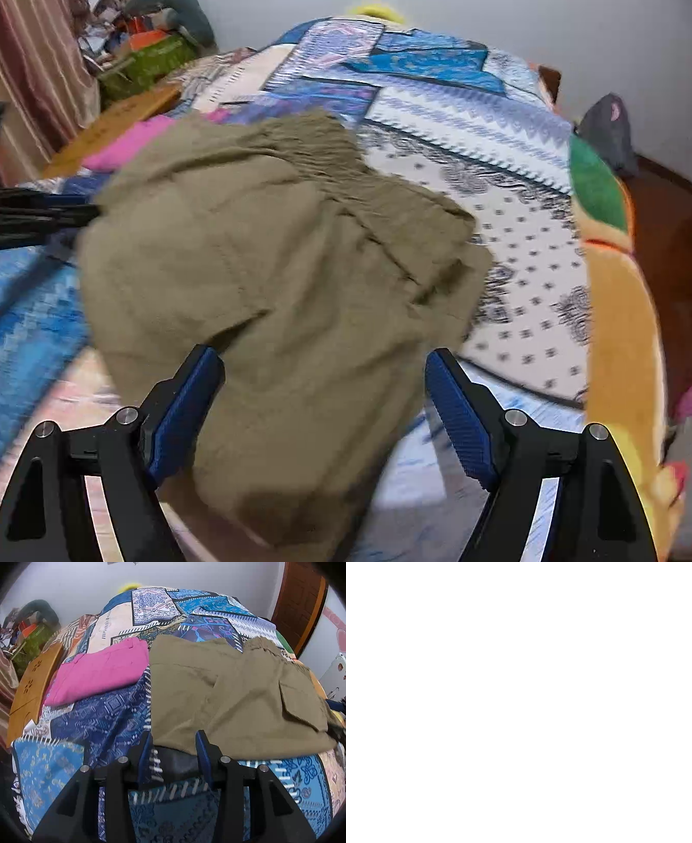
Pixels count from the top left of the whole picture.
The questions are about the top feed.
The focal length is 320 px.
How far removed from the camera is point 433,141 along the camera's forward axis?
0.914ft

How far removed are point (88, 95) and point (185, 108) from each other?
4.494 ft

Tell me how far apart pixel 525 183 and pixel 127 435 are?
33.1 cm

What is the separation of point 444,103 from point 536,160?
116mm

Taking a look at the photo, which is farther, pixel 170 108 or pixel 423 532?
pixel 170 108

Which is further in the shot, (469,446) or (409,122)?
(409,122)

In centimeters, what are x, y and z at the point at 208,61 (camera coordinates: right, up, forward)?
(-48.3, 79.1, 86.0)

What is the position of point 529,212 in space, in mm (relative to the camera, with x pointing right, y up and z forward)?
(167, 60, 247)

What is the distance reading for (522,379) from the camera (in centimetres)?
16.1

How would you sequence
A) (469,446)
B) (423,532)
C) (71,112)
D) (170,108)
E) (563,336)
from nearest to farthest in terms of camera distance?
1. (469,446)
2. (423,532)
3. (563,336)
4. (170,108)
5. (71,112)

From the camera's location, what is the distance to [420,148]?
27.3 cm

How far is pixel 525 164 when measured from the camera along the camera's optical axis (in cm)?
26.8

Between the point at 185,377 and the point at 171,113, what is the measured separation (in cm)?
65.7

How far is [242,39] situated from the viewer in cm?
125.9

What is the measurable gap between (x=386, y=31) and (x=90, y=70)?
1673 millimetres

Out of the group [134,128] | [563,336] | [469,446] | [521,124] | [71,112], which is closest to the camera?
[469,446]

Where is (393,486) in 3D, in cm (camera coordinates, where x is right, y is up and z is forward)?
(2.0, -8.1, 10.5)

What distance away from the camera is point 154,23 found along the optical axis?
1.00m

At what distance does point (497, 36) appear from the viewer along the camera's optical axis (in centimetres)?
97.6

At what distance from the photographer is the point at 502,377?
15.8 centimetres

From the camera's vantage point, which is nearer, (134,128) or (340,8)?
(134,128)

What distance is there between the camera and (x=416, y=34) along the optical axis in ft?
1.78

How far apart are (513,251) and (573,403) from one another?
123 mm
